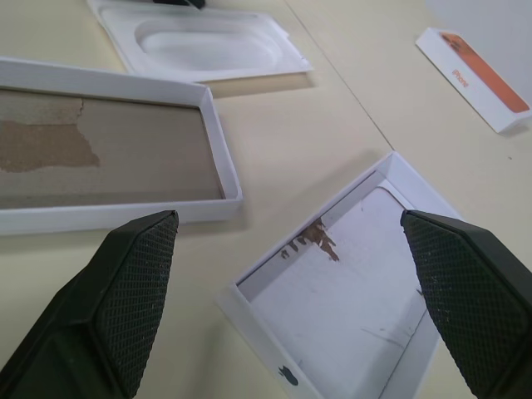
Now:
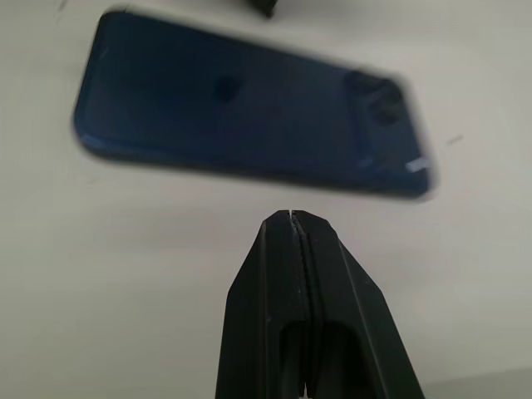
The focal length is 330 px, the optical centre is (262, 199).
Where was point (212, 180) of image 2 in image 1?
out of view
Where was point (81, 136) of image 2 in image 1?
out of view
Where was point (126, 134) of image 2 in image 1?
out of view
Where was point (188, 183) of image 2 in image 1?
out of view
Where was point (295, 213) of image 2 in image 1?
on the gripper
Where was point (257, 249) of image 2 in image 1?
on the gripper
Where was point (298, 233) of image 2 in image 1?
on the gripper
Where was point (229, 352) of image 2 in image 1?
on the gripper
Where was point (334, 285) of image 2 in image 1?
on the gripper
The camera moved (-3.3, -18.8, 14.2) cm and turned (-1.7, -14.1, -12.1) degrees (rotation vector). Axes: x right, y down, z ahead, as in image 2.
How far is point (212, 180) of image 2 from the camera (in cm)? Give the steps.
Same point in image 1: out of view, so can't triangulate
Depth by eye ≈ 13.1 cm
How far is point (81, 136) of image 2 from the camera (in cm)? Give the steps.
Same point in image 1: out of view, so can't triangulate
Depth by eye ≈ 12.1 cm
